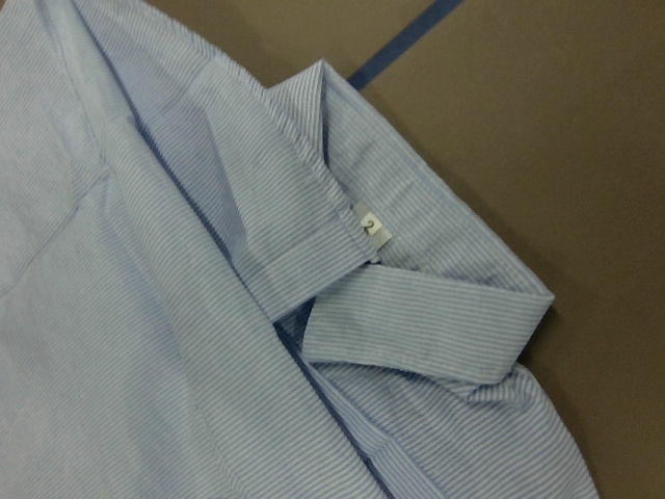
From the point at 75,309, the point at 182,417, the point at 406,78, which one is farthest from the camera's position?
the point at 75,309

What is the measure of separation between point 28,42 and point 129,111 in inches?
3.89

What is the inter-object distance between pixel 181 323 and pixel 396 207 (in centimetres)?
14.0

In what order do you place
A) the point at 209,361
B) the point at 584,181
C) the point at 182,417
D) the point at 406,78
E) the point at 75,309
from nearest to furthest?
the point at 584,181 < the point at 406,78 < the point at 209,361 < the point at 182,417 < the point at 75,309

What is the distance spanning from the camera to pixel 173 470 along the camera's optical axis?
0.958ft

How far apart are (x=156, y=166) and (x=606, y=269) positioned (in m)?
0.249

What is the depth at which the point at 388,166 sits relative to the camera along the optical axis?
0.235 meters

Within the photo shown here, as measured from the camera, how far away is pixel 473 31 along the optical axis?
228 mm

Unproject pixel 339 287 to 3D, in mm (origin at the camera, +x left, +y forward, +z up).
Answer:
(-3, 252, -21)

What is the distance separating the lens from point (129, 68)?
30.1 centimetres

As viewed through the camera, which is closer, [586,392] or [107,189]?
[586,392]

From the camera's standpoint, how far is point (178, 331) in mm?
276

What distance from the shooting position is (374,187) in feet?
0.780

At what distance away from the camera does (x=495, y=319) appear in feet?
0.716

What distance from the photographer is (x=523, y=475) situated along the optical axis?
0.719ft

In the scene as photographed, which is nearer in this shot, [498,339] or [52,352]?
[498,339]

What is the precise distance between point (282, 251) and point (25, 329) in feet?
0.682

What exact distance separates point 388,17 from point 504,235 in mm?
124

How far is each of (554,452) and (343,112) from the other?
0.189 metres

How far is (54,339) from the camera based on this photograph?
0.321m

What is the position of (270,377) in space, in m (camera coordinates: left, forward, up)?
(0.033, 0.252, -0.068)

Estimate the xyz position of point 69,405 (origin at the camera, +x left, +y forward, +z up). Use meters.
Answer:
(0.176, 0.318, -0.105)

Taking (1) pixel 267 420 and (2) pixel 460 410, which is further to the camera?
(1) pixel 267 420
